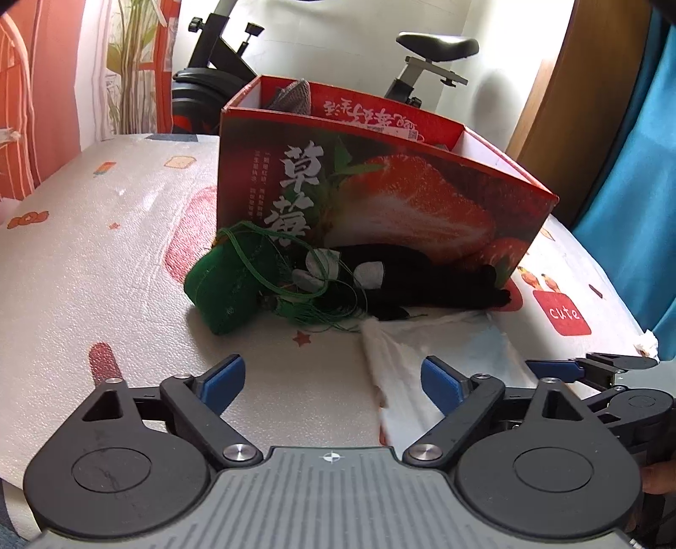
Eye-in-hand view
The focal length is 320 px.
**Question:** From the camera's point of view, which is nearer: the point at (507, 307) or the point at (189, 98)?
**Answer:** the point at (507, 307)

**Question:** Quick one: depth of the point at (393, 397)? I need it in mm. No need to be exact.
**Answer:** 195mm

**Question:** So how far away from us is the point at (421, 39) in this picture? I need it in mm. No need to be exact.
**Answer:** 671mm

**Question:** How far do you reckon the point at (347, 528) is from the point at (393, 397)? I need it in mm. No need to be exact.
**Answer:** 163mm

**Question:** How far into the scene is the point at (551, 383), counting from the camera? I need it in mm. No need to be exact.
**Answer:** 80mm

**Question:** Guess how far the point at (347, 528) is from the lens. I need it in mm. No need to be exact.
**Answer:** 40mm

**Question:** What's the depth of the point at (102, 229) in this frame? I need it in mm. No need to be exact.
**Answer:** 249mm

